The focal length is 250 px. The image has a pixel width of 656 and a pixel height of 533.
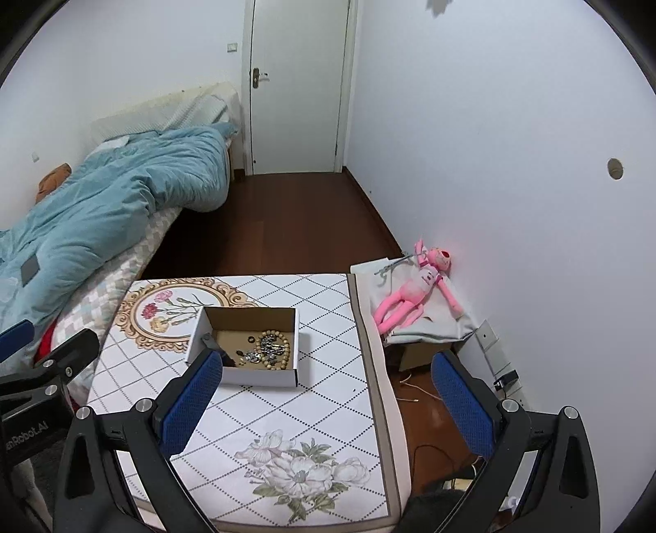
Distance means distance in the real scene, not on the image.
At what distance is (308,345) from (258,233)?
1165mm

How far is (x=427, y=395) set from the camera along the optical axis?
82.1 cm

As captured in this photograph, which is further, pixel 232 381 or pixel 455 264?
pixel 455 264

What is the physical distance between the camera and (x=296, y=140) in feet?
6.694

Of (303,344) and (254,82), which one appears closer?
(303,344)

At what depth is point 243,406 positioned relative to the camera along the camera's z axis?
366 millimetres

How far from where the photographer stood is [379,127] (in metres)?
1.380

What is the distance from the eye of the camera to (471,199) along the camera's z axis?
2.375 feet

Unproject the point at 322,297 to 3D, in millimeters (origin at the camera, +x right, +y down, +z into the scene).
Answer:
(-7, 41, 555)

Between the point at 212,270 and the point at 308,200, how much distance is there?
0.938m

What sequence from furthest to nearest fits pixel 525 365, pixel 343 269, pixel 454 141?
pixel 343 269, pixel 454 141, pixel 525 365

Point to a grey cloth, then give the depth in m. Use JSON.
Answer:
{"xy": [435, 328], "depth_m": 0.783}

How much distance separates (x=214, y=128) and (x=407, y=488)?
2.071 m

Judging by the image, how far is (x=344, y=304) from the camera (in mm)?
546

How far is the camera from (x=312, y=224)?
160.5 cm

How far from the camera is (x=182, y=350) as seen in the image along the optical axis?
16.73 inches

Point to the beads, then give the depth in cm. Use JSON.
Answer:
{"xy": [283, 353], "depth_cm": 44.2}

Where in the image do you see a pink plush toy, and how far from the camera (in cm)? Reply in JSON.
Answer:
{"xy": [414, 294], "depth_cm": 88.3}

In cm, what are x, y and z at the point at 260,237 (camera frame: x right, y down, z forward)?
(-39.1, -24.7, 146.2)

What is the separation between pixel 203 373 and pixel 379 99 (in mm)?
1724
